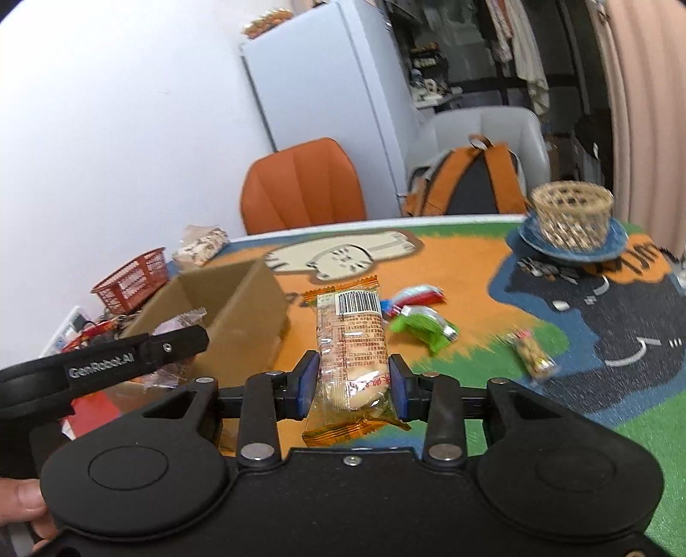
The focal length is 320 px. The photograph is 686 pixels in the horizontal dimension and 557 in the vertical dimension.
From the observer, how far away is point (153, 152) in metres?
0.83

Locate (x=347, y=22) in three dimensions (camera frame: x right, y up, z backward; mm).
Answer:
(-18, 942, -873)

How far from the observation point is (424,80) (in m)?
1.94

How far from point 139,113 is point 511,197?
44.48 inches

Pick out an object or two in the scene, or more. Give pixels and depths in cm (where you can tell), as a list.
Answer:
- green packet (422, 327): 30.4 cm
- nut packet (532, 355): 24.0 cm
- blue hat (572, 255): 31.6 cm
- orange-edged clear snack packet (351, 342)
- box (240, 312): 30.1 cm

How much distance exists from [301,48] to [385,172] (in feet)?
2.02

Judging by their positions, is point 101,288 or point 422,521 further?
point 101,288

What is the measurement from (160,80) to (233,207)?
0.58 metres

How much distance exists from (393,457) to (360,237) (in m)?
0.55

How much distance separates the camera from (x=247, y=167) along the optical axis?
120.2 cm

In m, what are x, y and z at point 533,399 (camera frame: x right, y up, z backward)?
(0.049, -0.032, -0.073)

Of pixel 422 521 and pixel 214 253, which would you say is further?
pixel 214 253

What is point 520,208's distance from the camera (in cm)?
68.0

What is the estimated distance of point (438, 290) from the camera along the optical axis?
1.221 feet

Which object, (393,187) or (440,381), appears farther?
(393,187)

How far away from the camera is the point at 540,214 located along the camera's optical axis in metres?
0.36

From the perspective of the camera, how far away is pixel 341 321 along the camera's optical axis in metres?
0.16

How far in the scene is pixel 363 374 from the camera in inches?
5.19
